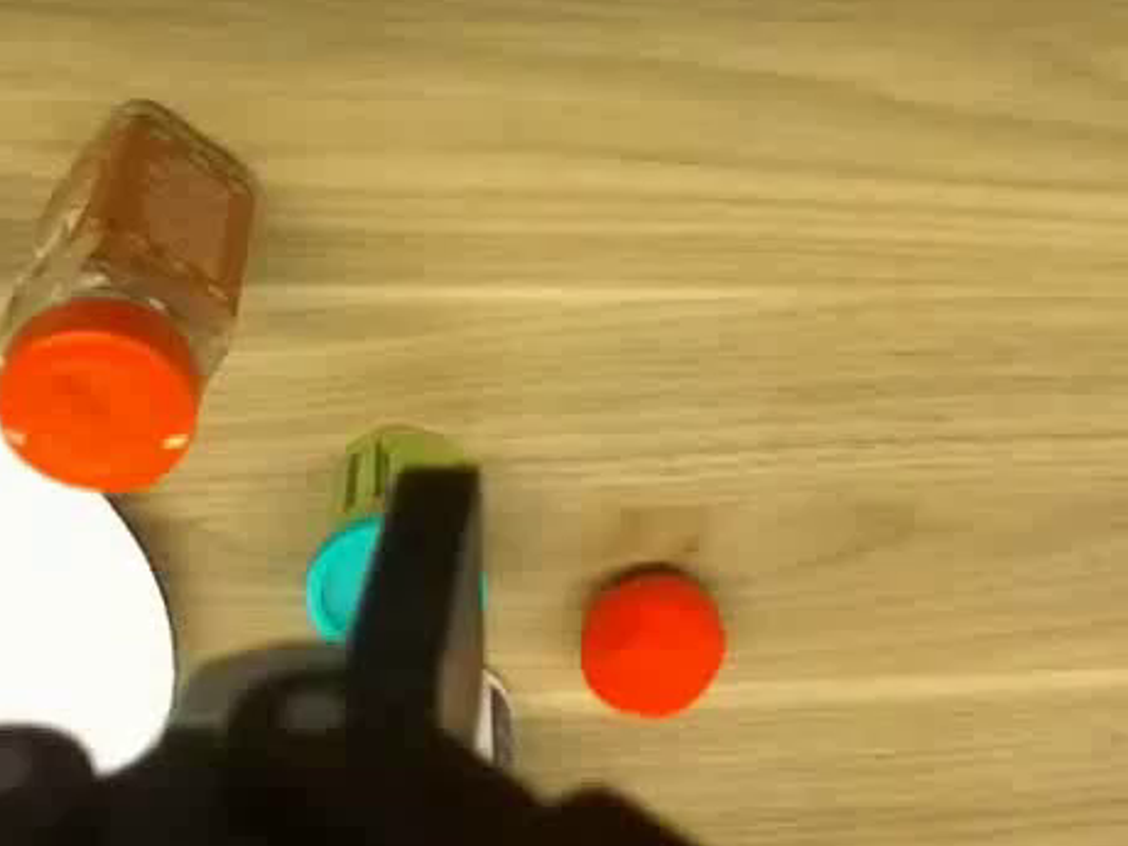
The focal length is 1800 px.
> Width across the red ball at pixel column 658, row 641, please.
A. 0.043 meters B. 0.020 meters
A
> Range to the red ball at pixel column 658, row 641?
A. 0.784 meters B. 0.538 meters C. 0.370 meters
B
